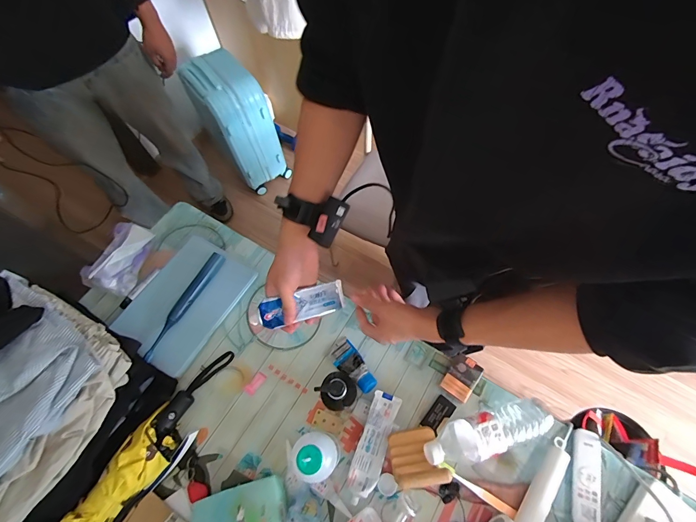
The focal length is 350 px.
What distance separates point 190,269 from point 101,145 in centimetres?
63.1

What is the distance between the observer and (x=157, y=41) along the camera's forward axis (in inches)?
37.66

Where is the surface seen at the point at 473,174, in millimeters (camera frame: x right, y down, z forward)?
(108, -75, 298)

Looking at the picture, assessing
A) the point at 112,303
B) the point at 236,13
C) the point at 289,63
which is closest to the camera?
the point at 112,303

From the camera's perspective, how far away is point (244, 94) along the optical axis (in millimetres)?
1332

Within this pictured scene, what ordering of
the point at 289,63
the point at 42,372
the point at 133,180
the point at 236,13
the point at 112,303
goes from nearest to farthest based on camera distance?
the point at 42,372
the point at 112,303
the point at 133,180
the point at 236,13
the point at 289,63

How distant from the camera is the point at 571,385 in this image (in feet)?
4.331

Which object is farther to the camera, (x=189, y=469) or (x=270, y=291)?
(x=189, y=469)

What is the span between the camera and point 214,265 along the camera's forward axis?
0.749 meters

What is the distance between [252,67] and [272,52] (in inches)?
5.14

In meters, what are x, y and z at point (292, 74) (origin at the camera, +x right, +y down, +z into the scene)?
(-0.272, -0.911, 1.695)

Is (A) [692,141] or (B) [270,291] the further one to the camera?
(B) [270,291]

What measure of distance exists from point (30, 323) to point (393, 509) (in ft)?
2.086

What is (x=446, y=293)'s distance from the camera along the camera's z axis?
48.0cm

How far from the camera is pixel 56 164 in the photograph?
45.31 inches

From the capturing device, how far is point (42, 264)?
4.575ft

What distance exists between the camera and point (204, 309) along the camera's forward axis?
2.388 ft

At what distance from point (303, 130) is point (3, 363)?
536 mm

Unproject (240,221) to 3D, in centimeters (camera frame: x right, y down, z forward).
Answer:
(-52.4, -19.2, 168.0)

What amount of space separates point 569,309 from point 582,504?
421 mm

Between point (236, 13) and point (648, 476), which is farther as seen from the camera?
point (236, 13)

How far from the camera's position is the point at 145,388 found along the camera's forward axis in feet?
2.069

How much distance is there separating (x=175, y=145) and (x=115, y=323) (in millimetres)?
882
